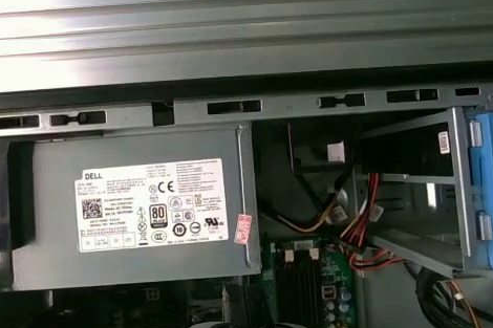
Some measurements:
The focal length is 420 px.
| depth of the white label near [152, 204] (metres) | 0.215 |
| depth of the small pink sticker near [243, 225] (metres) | 0.215 |
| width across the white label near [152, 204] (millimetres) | 43 |
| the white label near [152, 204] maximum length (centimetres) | 7.7 |
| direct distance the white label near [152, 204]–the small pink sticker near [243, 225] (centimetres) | 4.9 |
